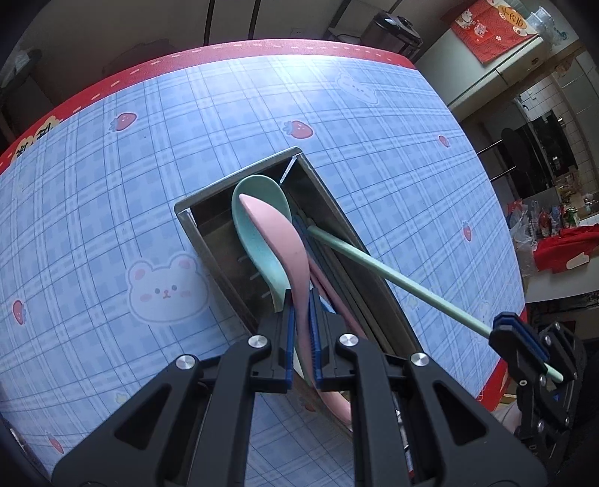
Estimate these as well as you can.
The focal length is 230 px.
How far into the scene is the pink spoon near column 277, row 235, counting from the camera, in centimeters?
around 10.3 cm
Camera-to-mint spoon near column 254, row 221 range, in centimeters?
around 10.4 cm
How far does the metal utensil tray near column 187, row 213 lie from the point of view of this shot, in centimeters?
around 12.5 cm
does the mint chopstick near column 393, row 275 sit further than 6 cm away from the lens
yes
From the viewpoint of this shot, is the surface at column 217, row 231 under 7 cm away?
no
